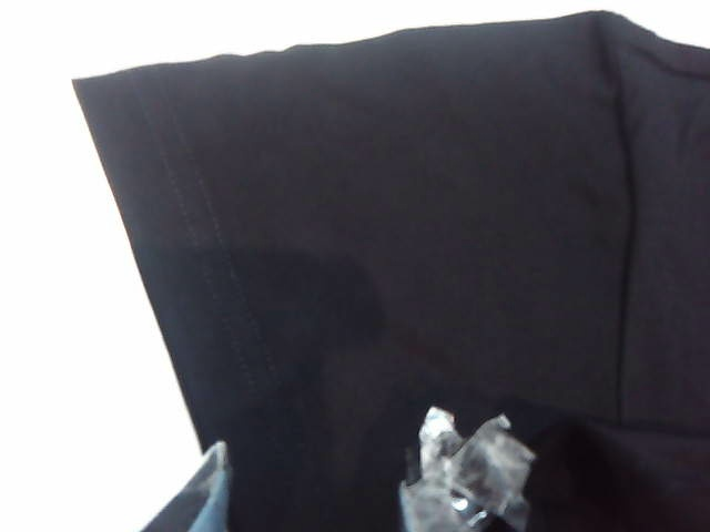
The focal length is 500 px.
Input: What's the depth of point [672, 156] in this frame, in mm? Roughly is fine.
Output: 217 mm
Input: How much distance separates the camera from point [467, 84], in mm? Roughly is fine.
Output: 188 mm
Input: Less than 73 mm between the lens and point [232, 31]?
Output: No
Input: closer to camera: point [459, 75] or point [142, 403]?
Output: Point [142, 403]
Input: depth from camera for point [61, 318]
(in mm) Roughly is fine.
Output: 123 mm
Input: Along the viewing direction, how far away is point [597, 51], in mm? Roughly is fine.
Output: 215 mm
